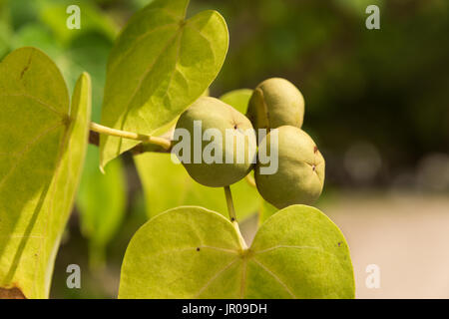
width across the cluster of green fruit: 0.057 m.
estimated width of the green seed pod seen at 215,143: 0.030 m.
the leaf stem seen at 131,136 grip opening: 0.003 m.
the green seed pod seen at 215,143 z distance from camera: 0.305 m.
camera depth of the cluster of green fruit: 0.312 m.
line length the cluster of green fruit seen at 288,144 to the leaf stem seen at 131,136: 0.059 m.
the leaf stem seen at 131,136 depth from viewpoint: 0.307 m.
